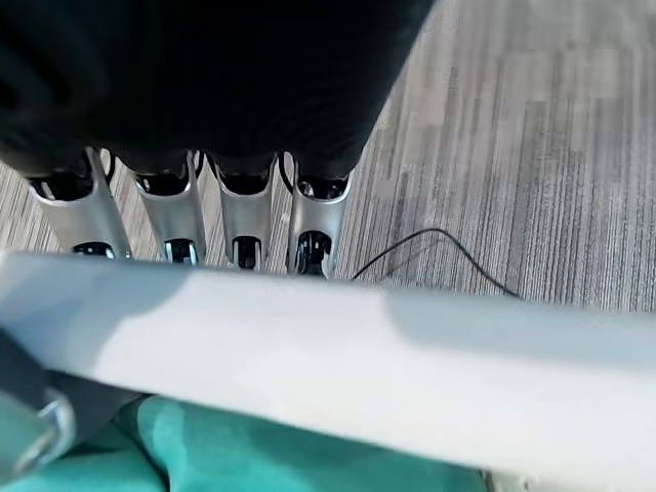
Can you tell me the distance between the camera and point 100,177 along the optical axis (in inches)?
4.10

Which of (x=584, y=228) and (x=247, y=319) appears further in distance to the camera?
(x=584, y=228)

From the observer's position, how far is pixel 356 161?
88 millimetres

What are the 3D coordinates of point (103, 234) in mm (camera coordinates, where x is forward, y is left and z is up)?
(119, 77, 10)

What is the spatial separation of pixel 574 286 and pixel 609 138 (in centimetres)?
24.7

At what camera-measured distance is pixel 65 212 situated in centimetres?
10.3

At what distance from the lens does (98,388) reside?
7.5cm

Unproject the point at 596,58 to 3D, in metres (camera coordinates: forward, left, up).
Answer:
(0.537, -0.477, 0.340)

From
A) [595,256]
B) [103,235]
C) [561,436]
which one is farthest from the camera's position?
[595,256]

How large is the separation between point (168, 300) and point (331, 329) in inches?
1.36

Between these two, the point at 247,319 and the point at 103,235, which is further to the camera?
the point at 103,235

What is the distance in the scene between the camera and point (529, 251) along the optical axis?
0.528m

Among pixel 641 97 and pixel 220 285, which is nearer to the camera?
pixel 220 285

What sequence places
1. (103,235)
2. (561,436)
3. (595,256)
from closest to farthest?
(561,436)
(103,235)
(595,256)

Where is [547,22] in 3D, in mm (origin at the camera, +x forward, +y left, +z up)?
(568, -417, 424)

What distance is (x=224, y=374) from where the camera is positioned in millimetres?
62

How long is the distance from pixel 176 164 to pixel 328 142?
0.196 ft

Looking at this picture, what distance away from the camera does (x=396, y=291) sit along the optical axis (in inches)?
2.56

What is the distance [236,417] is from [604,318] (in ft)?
0.283

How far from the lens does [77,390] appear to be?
2.90 inches

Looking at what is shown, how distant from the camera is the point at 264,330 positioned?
0.203 ft

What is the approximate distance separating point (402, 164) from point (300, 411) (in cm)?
61.2

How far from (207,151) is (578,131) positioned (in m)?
0.679
